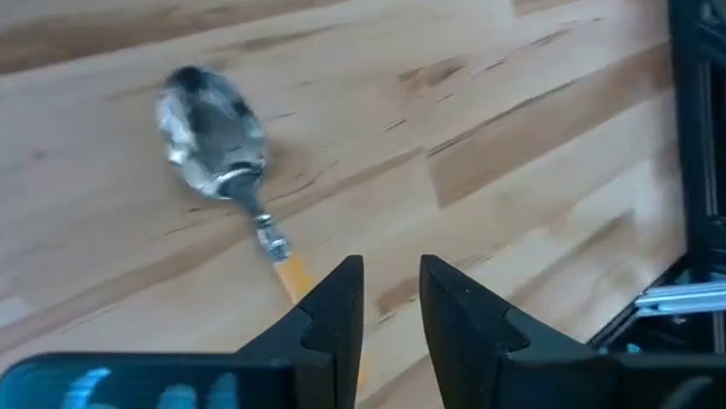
[INFO] pixel (495, 78) depth from viewpoint: 26.8 centimetres
[INFO] pixel (15, 170) depth from viewpoint: 15.1 centimetres
[INFO] camera range to pixel (499, 220): 28.6 centimetres
[INFO] pixel (251, 94) distance from viewpoint: 19.2 centimetres
[INFO] pixel (261, 226) distance from pixel (499, 220): 17.4 centimetres
[INFO] pixel (725, 51)–pixel (15, 170) distance: 51.6 centimetres
[INFO] pixel (725, 51) z distance from camera: 35.0 centimetres
